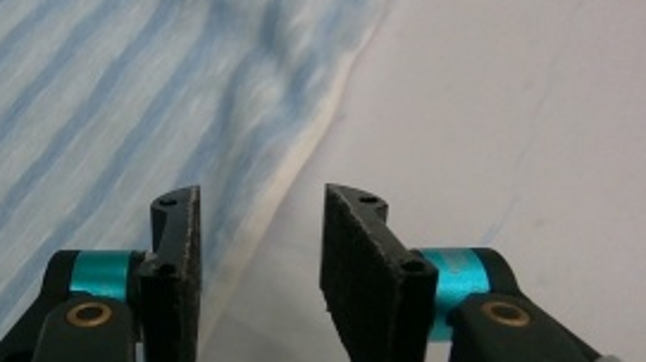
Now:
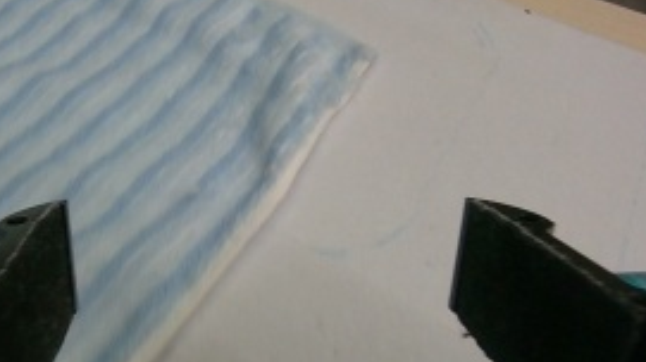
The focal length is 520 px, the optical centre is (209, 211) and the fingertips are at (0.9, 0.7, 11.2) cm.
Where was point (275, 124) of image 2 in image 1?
[273, 85]
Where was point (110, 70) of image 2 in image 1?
[32, 23]
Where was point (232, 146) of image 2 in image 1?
[211, 124]
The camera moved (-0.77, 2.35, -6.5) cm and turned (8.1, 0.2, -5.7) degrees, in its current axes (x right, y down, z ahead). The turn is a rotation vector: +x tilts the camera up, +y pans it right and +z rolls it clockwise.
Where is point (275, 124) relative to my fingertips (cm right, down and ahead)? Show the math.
In image 1: (273, 85)
Lens distortion: small
Corrected for the turn = (273, 85) rotated by (-8.1, -0.2, 5.7) degrees = (278, 167)
Parallax in y = 167 − 124 = 43 px
Pixels from centre = 167 − 211 = -44 px
Depth = (focal length × move down − pixels from centre × move ahead) ÷ parallax = (520 × 2.35 − (-44) × (-6.5)) ÷ 43 = (1222 − 286) ÷ 43 = 936 ÷ 43 = 21.8 cm
Right of the camera = (x − centre x) × depth ÷ focal length = (275 − 209) × 21.8 ÷ 520 = 2.8 cm
Down from the camera = (y − centre y) × depth ÷ focal length = (124 − 211) × 21.8 ÷ 520 = -3.6 cm
Offset = (right, down, depth) − fingertips = (2.8, -3.6, 21.8) − (0.9, 0.7, 11.2) = (1.9, -4.3, 10.6) cm
Is that point where the fingertips would close? no
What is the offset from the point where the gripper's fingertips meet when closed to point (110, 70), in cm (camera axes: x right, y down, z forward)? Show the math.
In image 1: (32, 23)
Lens distortion: small
Corrected for the turn = (32, 23) rotated by (-8.1, -0.2, 5.7) degrees = (53, 87)
Parallax in x = 53 − 110 = -57 px
Pixels from centre = 53 − 209 = -156 px
Depth = (focal length × move right − pixels from centre × move ahead) ÷ parallax = (520 × (-0.77) − (-156) × (-6.5)) ÷ (-57) = (-400.4 − 1014) ÷ (-57) = -1414.4 ÷ (-57) = 24.8 cm
Right of the camera = (x − centre x) × depth ÷ focal length = (110 − 209) × 24.8 ÷ 520 = -4.7 cm
Down from the camera = (y − centre y) × depth ÷ focal length = (70 − 211) × 24.8 ÷ 520 = -6.7 cm
Offset = (right, down, depth) − fingertips = (-4.7, -6.7, 24.8) − (0.9, 0.7, 11.2) = (-5.6, -7.4, 13.6) cm
Is that point where the fingertips would close? no
